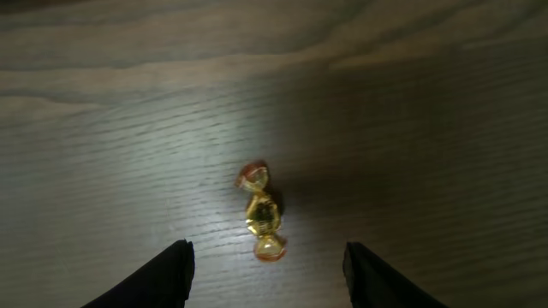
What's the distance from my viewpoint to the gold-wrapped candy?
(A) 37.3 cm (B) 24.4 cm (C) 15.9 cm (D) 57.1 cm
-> (C) 15.9 cm
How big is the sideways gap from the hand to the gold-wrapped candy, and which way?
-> left by 0.6 cm
